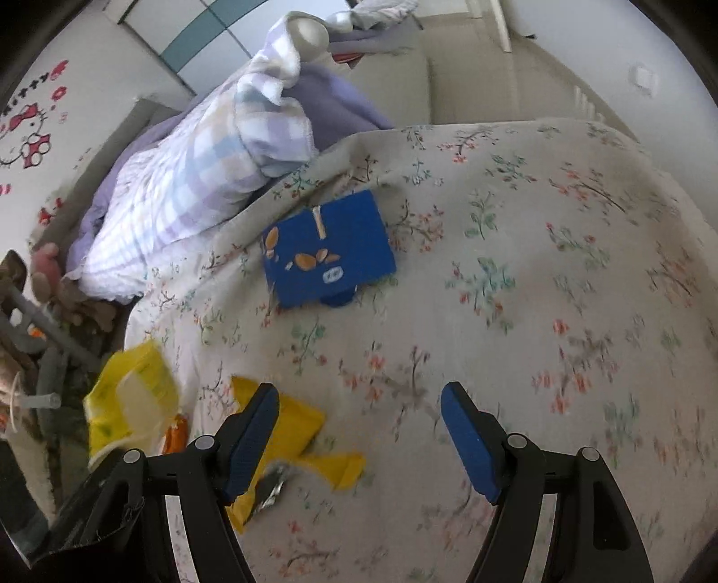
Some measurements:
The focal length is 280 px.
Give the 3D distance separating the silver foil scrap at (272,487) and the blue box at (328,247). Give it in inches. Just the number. 6.8
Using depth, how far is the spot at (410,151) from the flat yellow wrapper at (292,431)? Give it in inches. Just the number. 9.6
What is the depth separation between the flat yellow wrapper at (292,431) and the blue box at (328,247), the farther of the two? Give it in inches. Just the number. 1.2
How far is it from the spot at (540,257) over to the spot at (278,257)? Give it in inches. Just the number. 7.3
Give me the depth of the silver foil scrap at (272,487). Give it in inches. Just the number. 6.1
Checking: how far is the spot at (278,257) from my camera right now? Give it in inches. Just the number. 7.9
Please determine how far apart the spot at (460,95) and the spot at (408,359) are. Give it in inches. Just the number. 53.0
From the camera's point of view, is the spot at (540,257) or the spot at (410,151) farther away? spot at (410,151)
